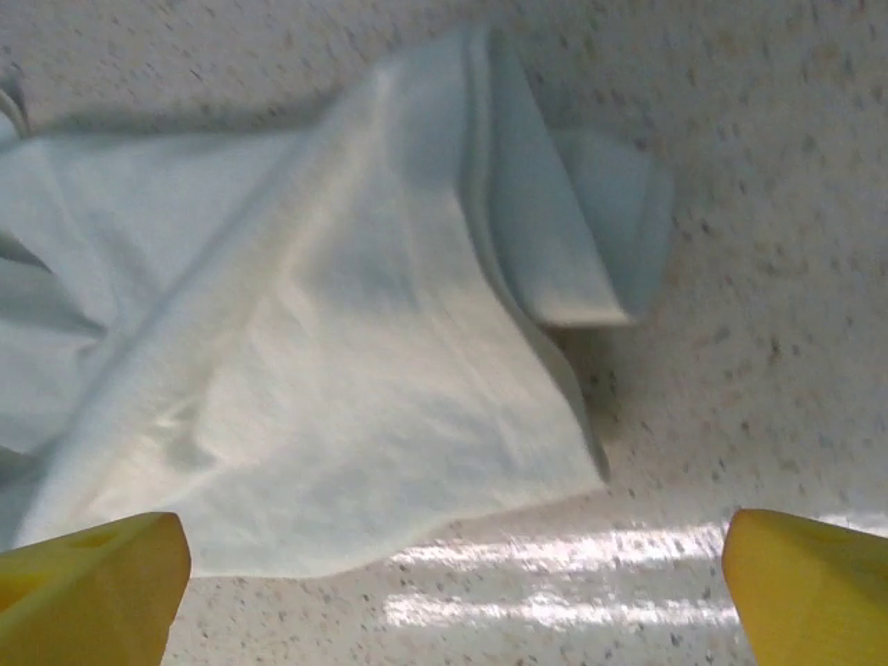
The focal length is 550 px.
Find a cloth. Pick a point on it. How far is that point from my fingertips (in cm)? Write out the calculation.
Where the fingertips would meet: pixel (454, 540), depth ≈ 9.3 cm
Cloth: pixel (272, 339), depth ≈ 17.5 cm
Forward = object depth - fingertip depth = 17.5 - 9.3 = 8.2 cm
Right of the fingertips ≈ -5.7 cm
Down from the fingertips ≈ -3.4 cm
Total distance = √(forward² + right² + down²) = √(8.2² + (-5.7)² + (-3.4)²) = 10.5 cm
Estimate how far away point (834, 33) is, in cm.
12.1
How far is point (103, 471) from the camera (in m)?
0.201
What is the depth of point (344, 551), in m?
0.192
